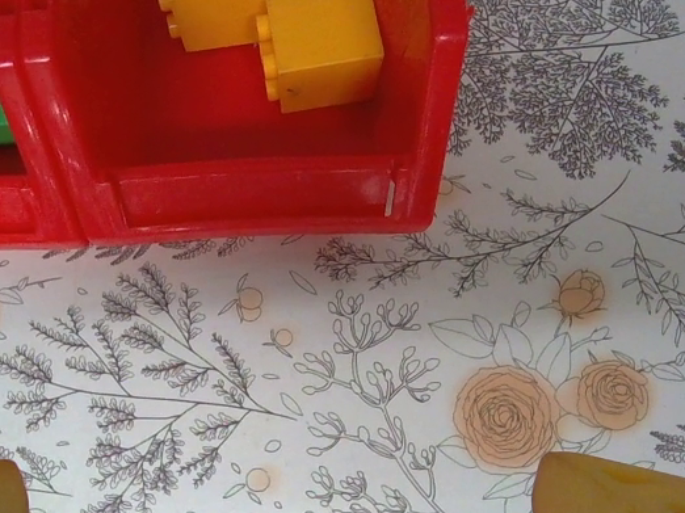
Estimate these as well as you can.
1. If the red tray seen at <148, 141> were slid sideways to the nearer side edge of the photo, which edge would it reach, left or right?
left
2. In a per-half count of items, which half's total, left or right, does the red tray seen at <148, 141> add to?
left
